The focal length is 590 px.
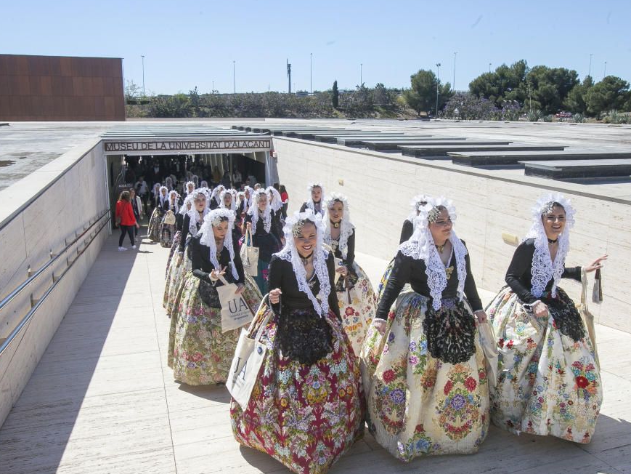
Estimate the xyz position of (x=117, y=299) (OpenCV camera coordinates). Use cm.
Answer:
(-313, 98, 930)

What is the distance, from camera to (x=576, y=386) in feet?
13.7

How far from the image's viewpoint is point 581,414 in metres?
4.20

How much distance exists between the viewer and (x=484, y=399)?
428 centimetres

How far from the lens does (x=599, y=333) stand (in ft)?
22.4

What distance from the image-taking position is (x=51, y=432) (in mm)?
4778

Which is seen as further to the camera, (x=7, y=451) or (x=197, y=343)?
(x=197, y=343)

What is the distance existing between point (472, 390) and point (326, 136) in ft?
48.6

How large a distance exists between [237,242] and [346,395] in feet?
7.45

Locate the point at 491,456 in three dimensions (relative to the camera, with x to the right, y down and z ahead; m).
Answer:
(1.29, 1.60, 4.27)

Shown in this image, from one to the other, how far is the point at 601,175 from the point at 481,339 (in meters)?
6.11

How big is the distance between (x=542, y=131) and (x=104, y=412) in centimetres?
2300

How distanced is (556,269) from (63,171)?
26.0 ft

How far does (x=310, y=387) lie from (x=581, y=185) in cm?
582

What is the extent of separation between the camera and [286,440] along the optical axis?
13.1 feet

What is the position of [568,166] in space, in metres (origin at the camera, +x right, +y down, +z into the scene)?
(3.85, -1.08, 8.96)

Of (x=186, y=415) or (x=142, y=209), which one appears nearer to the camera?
(x=186, y=415)

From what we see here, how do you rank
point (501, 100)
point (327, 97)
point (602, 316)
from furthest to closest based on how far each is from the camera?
1. point (327, 97)
2. point (501, 100)
3. point (602, 316)

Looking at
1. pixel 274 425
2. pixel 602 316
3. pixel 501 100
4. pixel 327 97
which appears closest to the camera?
pixel 274 425

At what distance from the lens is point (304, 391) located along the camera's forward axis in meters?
3.97

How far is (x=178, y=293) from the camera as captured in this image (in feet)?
19.5

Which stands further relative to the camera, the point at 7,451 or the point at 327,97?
the point at 327,97

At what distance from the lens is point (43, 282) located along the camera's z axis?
6954mm
